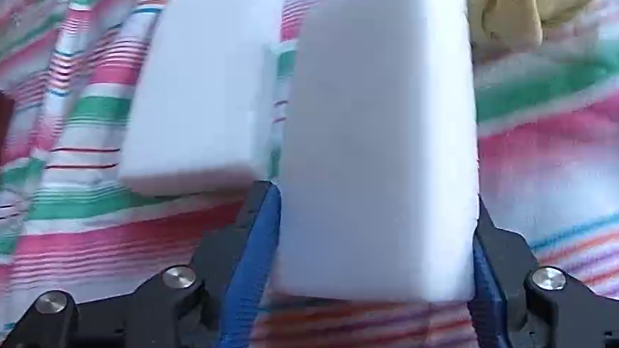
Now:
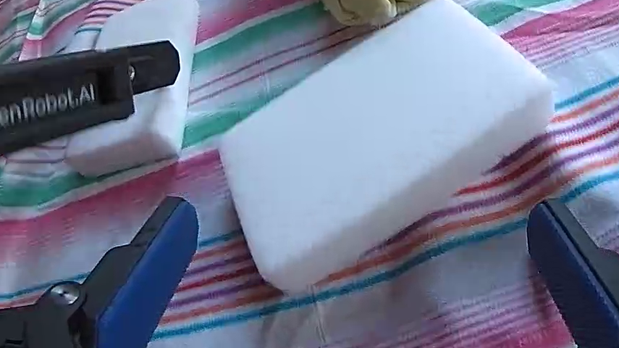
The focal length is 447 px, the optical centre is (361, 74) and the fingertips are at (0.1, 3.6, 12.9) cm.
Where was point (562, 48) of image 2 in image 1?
out of view
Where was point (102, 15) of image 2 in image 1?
out of view
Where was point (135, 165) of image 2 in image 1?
[202, 191]
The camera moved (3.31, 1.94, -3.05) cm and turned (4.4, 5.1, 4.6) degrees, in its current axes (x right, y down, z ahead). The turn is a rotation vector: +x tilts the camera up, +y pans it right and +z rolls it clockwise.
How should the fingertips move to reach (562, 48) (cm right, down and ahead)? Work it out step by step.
In image 1: out of view, so can't triangulate
Depth by eye ≈ 15.1 cm
Right of the camera ≈ 7.3 cm
Down from the camera ≈ -0.9 cm
From the fingertips = (right, down, depth) - fingertips = (7.3, -0.9, 15.1) - (0.1, 3.6, 12.9) = (7.2, -4.5, 2.2) cm
Between the fingers? no
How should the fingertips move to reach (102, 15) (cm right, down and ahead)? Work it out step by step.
In image 1: out of view, so can't triangulate
Depth by eye ≈ 23.5 cm
Right of the camera ≈ -15.6 cm
Down from the camera ≈ -3.5 cm
From the fingertips = (right, down, depth) - fingertips = (-15.6, -3.5, 23.5) - (0.1, 3.6, 12.9) = (-15.7, -7.1, 10.6) cm
Between the fingers? no
